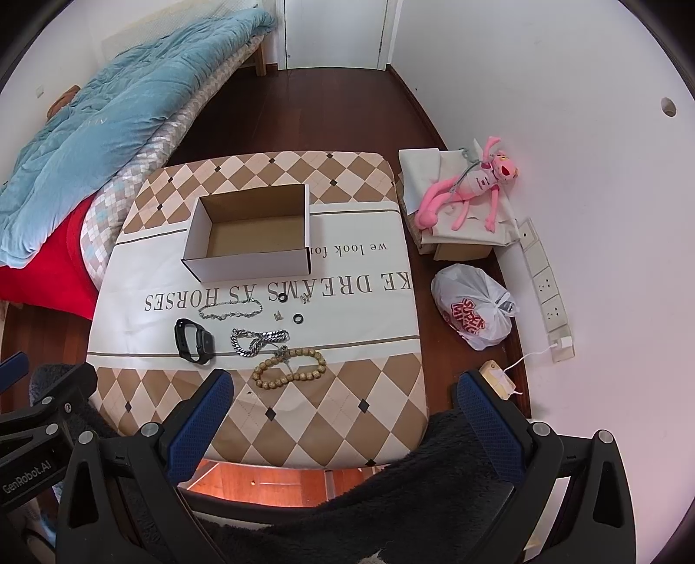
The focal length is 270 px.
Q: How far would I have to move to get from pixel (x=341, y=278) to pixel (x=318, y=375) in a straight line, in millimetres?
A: Approx. 147 millimetres
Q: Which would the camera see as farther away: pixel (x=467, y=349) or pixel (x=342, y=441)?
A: Pixel (x=467, y=349)
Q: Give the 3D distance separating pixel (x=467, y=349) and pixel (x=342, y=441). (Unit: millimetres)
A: Approx. 666 millimetres
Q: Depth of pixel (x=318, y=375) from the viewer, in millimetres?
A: Approx. 336 millimetres
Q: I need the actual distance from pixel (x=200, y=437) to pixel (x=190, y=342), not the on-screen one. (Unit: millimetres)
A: Approx. 322 millimetres
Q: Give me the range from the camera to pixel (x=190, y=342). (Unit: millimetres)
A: Approx. 343 millimetres
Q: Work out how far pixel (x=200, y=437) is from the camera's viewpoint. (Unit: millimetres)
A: Approx. 74 millimetres
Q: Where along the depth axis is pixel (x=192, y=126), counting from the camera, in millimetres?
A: Approx. 1258 millimetres
